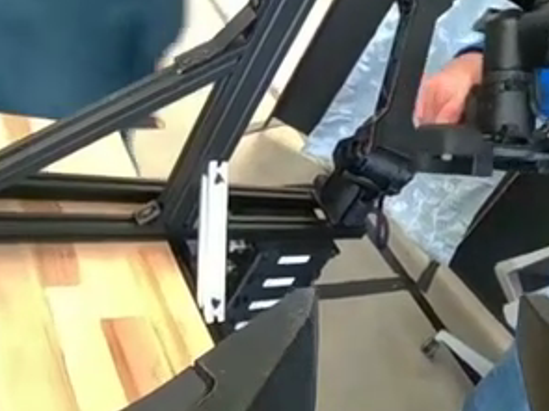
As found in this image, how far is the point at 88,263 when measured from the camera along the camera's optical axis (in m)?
0.608

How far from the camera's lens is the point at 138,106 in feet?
1.758

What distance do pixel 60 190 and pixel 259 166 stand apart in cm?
212.3

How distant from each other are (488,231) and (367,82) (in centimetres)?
93.4

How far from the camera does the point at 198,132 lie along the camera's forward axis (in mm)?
595

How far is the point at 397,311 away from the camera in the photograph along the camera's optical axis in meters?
2.355

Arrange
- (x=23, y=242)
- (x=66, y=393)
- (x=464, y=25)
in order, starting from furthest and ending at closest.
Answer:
(x=464, y=25)
(x=23, y=242)
(x=66, y=393)

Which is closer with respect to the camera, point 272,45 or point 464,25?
point 272,45

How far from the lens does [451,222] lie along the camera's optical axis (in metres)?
2.578

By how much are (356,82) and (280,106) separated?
0.384 meters

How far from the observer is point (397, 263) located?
8.626 ft

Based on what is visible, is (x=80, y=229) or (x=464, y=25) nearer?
(x=80, y=229)

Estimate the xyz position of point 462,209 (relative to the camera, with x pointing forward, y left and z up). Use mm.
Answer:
(2528, -816, -15)

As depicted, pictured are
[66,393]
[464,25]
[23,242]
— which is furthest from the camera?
[464,25]

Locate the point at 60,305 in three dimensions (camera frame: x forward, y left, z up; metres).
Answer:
(0.556, 0.181, -0.087)

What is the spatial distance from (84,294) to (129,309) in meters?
0.041

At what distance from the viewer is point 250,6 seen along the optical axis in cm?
51.2

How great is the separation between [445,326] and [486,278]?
275mm

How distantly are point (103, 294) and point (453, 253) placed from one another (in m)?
2.217

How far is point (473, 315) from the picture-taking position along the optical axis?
2.474 m

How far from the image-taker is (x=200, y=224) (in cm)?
62.9

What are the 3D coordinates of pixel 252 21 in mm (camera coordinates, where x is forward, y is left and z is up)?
(515, 16, 153)
